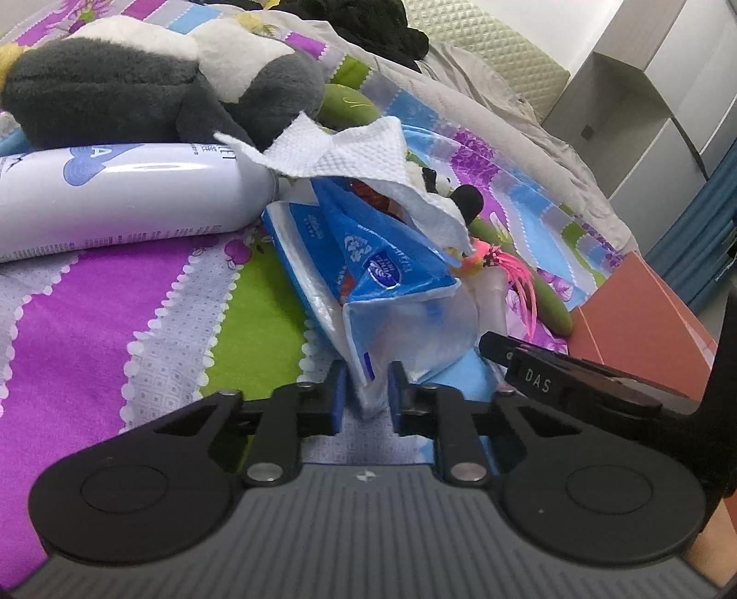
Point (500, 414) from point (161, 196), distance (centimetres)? 18.5 centimetres
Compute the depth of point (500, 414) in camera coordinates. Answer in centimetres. 8.5 centimetres
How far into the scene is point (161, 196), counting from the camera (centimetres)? 15.8 centimetres
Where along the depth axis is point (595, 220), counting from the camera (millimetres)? 729 millimetres
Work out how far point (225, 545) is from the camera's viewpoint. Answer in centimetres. 3.8 centimetres
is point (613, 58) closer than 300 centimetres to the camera yes
